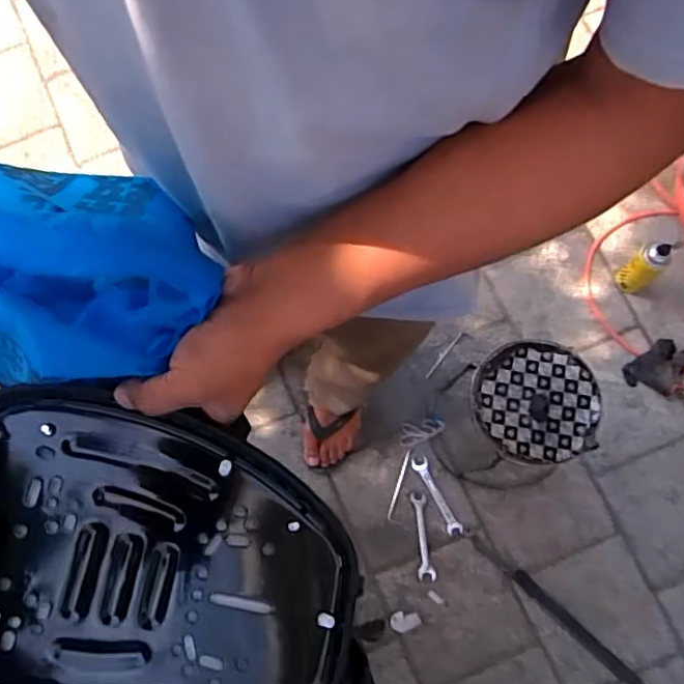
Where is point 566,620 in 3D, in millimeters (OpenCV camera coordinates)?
(441, 553, 1231)

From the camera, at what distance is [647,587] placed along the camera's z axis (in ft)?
4.12

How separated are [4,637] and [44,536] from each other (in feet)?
0.22

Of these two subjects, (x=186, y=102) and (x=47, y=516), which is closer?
(x=186, y=102)

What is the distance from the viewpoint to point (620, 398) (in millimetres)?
1359

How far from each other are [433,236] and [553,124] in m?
0.08

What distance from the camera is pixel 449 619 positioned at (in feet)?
4.02

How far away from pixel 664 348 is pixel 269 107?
50.09 inches

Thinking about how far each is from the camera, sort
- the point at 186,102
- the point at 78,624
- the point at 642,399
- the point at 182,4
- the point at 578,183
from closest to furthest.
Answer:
the point at 182,4 → the point at 186,102 → the point at 578,183 → the point at 78,624 → the point at 642,399

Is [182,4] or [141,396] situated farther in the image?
[141,396]

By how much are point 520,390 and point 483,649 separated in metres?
0.53

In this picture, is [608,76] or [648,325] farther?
[648,325]

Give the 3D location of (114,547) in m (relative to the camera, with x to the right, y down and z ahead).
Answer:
(-0.161, 0.145, 0.420)

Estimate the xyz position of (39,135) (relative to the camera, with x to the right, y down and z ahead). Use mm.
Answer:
(-702, -474, 1457)

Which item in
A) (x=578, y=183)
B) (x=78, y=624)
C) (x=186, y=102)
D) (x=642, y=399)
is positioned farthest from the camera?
(x=642, y=399)

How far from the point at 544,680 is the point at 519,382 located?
607mm

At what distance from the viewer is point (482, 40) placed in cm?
28.7

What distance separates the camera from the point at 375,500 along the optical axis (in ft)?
4.21

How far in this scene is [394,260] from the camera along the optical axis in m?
0.38

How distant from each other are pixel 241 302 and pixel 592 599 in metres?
1.15

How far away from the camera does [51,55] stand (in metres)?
1.54

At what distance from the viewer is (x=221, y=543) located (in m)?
0.43

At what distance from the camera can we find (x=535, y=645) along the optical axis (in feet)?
4.01
